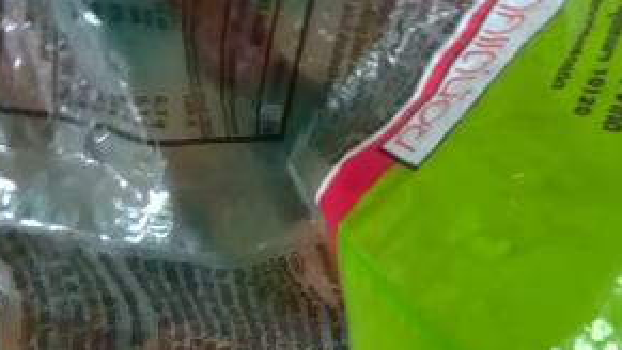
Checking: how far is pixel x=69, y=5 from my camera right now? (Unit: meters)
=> 0.104 meters
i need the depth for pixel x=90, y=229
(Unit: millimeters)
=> 107 millimeters
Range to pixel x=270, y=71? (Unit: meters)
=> 0.106 meters
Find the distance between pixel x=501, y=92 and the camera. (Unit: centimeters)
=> 7.3 centimeters
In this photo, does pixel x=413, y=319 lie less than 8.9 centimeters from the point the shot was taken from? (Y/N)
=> Y
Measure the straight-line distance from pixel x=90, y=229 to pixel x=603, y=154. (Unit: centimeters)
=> 7.4 centimeters
